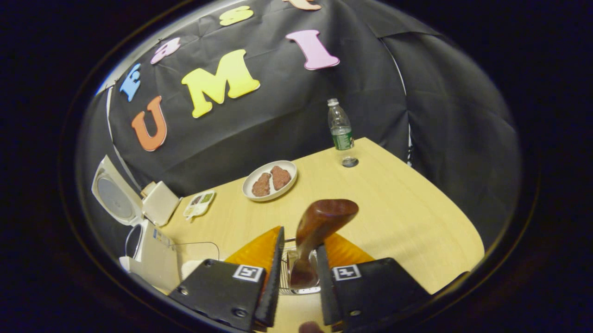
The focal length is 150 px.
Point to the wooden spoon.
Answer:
(319, 231)

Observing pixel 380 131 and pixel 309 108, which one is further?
pixel 380 131

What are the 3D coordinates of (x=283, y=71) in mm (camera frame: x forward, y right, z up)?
(503, -61, 473)

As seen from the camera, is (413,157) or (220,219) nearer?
(220,219)

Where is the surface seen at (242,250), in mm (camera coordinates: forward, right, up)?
(93, -43, -71)

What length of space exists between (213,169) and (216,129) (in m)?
0.224

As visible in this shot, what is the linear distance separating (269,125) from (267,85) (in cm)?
20.7

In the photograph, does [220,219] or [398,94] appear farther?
[398,94]

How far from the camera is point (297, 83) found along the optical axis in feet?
1.751

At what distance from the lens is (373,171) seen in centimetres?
37.2

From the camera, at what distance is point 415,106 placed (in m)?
0.535

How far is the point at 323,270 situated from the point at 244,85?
70.1 centimetres

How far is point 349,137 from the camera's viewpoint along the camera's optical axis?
38.4 centimetres

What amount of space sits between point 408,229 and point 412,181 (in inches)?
5.94

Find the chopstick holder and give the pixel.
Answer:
(304, 290)

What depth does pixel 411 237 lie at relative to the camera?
177 mm

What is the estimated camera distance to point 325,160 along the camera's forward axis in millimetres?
508

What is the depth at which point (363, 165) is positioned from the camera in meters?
0.409

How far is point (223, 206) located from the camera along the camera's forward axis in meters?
0.459
